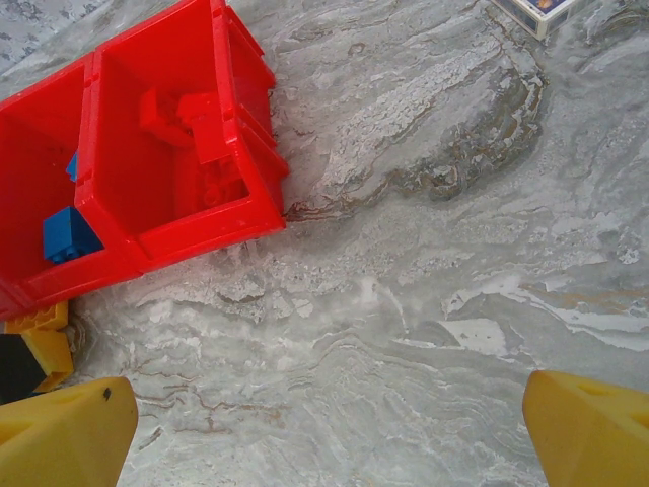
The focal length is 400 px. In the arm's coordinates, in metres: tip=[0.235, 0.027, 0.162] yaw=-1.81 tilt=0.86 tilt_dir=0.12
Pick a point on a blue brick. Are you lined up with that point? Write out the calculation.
Blue brick: pixel (71, 238)
Spot straight below the gripper: (430, 388)
Offset right in the picture ≈ -0.273 m
Offset up in the picture ≈ 0.118 m
Picture right, in the arm's axes = (cos(yaw), sin(yaw)) = (cos(-1.81), sin(-1.81)) = (-0.237, -0.972)
Picture up, in the arm's axes = (-sin(yaw), cos(yaw)) = (0.972, -0.237)
Move = offset right × picture right + offset up × picture up = -0.273 × (-0.237, -0.972) + 0.118 × (0.972, -0.237) = (0.179, 0.237) m
Goal = tip + move = (0.235, 0.027) + (0.179, 0.237) = (0.414, 0.264) m
Distance to move = √(0.179² + 0.237²) = 0.297 m
Lined up (within 0.02 m)? 0.297 ≥ 0.02, so no
